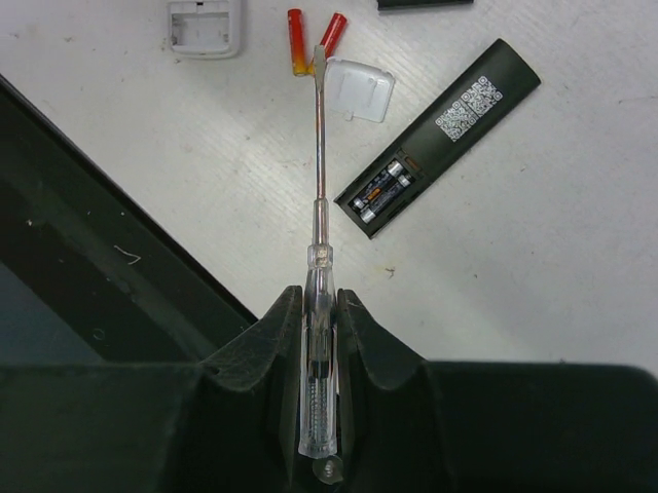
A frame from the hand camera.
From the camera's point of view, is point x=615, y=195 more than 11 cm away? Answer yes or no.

Yes

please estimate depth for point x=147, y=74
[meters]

Looks like 0.317 m.

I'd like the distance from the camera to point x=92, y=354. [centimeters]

Depth: 37.9 cm.

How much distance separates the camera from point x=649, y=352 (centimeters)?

About 27.6 cm.

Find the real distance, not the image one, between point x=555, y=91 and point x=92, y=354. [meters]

They're about 0.439 m apart.

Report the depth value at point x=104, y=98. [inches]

13.0 in, roughly.

